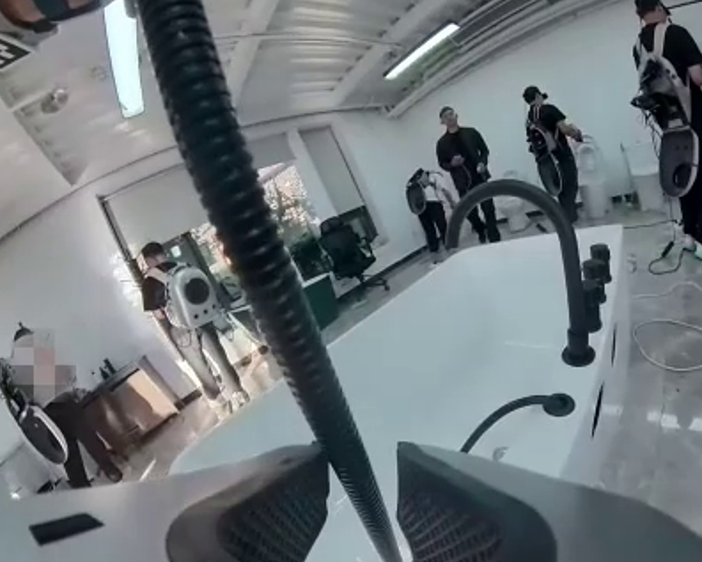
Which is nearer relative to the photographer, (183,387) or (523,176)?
(183,387)

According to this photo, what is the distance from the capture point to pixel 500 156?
3.638 metres

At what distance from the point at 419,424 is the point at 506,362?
0.468m

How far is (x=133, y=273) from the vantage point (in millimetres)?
2539

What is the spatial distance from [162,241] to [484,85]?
4.807 m

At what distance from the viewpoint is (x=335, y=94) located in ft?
11.898

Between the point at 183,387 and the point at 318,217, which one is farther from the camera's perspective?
the point at 318,217

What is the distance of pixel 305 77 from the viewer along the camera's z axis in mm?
3017

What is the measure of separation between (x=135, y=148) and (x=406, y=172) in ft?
13.419

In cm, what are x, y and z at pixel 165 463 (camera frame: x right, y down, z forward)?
(-154.9, 144.7, 165.0)

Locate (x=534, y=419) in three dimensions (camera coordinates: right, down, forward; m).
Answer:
(0.254, 0.185, 0.294)

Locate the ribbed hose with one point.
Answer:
(213, 124)

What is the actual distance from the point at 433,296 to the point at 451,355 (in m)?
0.255

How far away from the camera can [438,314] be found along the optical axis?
3.513 ft

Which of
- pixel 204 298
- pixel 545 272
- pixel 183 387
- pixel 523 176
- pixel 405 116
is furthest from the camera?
pixel 405 116

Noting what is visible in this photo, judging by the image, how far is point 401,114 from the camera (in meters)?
4.551

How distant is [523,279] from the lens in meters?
1.010

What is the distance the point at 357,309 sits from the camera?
3.214 metres
